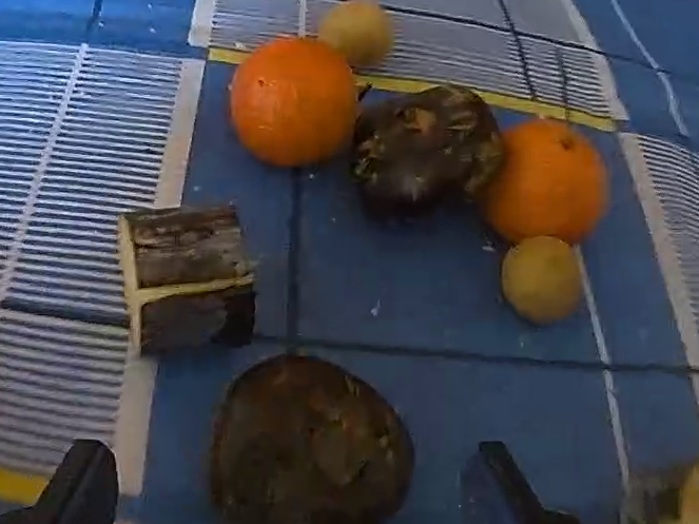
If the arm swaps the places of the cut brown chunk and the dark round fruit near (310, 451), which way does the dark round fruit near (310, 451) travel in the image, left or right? left
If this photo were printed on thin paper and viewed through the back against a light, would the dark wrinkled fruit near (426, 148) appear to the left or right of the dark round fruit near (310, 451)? left
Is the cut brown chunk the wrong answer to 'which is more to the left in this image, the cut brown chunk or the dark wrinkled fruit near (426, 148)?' no
